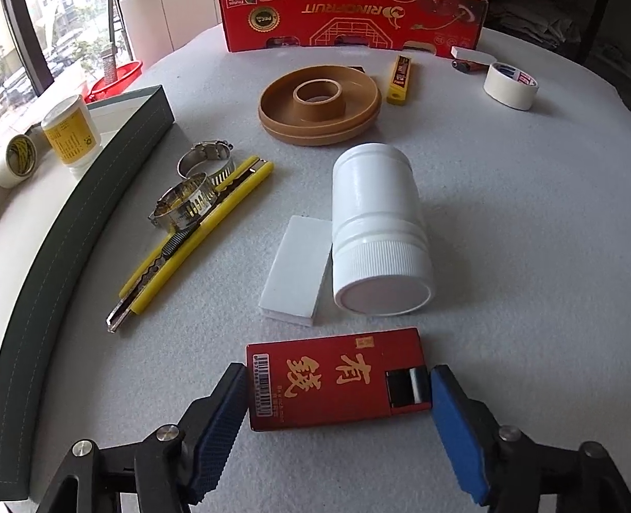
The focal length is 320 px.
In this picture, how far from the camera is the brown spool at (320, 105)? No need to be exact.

189 mm

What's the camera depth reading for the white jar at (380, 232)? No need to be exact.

111 mm

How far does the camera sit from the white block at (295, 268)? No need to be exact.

135 mm

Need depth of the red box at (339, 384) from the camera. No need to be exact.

106 mm

